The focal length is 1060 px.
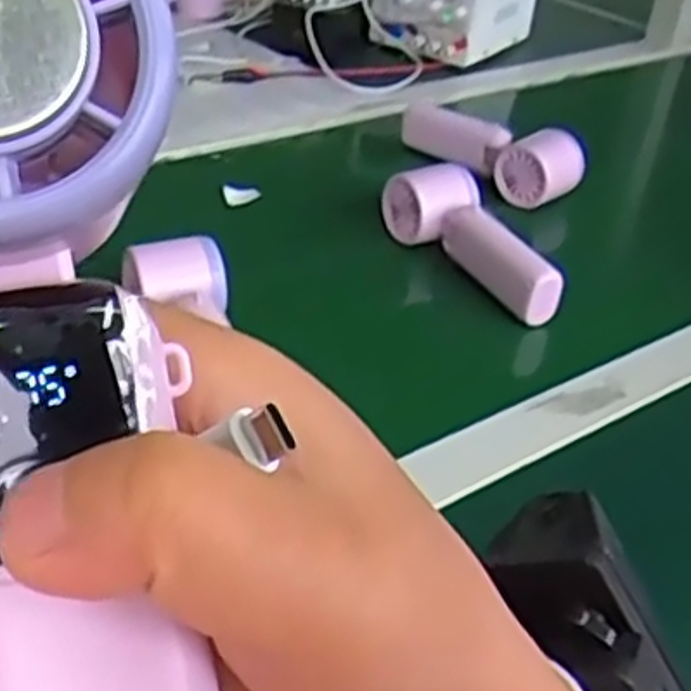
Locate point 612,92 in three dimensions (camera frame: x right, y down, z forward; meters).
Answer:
(0.388, -0.369, 1.559)

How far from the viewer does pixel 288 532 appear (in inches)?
5.98

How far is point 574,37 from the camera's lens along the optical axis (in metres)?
1.53

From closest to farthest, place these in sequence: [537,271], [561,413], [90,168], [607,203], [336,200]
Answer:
[90,168] → [561,413] → [537,271] → [336,200] → [607,203]

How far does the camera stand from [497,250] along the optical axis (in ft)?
2.45

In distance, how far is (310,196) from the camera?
4.271ft

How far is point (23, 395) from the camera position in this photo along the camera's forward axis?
154 millimetres

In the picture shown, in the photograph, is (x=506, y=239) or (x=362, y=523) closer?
(x=362, y=523)

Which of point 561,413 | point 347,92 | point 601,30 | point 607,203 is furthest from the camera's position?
point 607,203

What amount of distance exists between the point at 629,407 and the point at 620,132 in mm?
1011

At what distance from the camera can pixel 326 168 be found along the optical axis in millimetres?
1298

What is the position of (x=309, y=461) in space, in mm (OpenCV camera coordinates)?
(-6, 19, 171)

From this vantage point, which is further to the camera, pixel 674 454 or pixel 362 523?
pixel 674 454

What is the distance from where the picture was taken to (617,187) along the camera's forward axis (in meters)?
1.67

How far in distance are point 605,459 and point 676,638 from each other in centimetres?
11.5

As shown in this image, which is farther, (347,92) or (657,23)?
(657,23)

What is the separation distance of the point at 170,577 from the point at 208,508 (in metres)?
0.01

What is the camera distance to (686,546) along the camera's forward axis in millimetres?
657

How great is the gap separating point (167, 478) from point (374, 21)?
44.73 inches

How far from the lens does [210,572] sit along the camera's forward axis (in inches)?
5.67

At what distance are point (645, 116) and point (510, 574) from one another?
1382 millimetres

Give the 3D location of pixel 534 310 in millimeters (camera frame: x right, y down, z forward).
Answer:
(128, -24, 732)

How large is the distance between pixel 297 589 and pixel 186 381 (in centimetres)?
4.1
